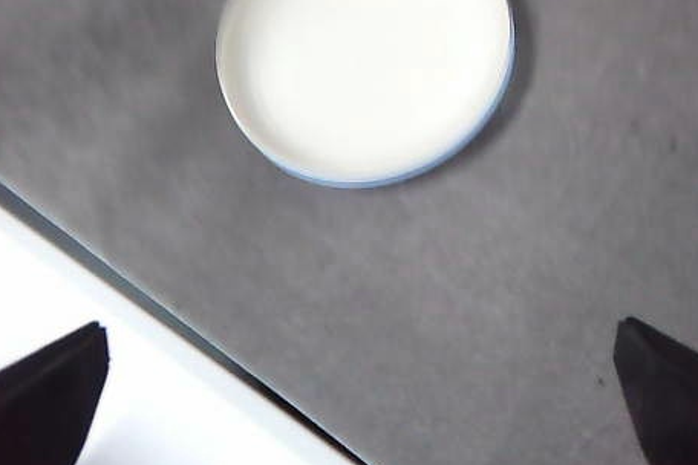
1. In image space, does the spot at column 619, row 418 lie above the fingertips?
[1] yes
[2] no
[2] no
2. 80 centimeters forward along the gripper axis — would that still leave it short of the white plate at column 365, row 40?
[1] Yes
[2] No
[2] No
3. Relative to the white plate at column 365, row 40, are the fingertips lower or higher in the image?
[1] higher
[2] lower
[2] lower
